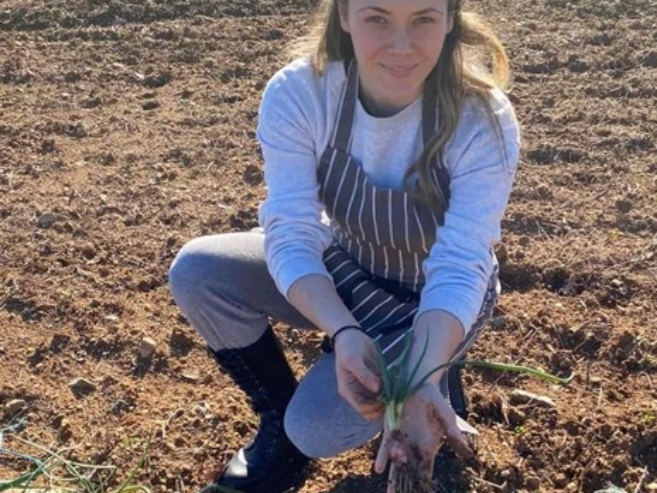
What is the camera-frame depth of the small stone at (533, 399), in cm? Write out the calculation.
Edges: (510, 396), (554, 402)
Physical size parallel to the image plane: about 14.0 cm
Apparent size = sqrt((554 - 510)^2 + (402 - 396)^2) = 44 px
Focal length: about 960 px
Distance from the camera = focal length * physical size / apparent size = 960 * 14.0 / 44 = 305.5 cm
